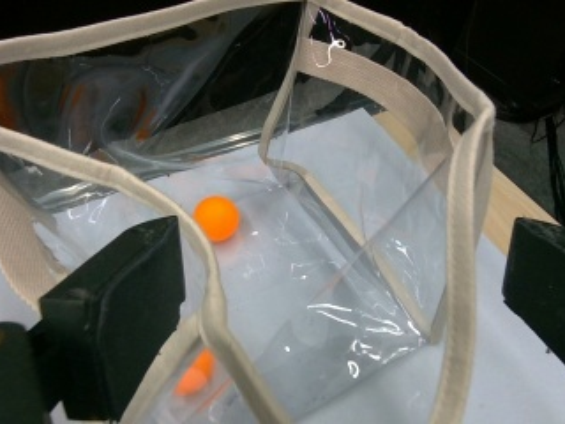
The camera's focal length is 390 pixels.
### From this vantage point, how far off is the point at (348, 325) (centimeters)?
30.6 centimeters

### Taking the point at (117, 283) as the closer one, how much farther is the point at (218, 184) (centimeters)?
33.2 centimeters

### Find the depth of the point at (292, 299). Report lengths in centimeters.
32.2 centimeters

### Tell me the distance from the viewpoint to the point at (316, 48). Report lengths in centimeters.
28.3 centimeters

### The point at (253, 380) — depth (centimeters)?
11.2 centimeters

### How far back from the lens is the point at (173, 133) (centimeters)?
29.3 centimeters

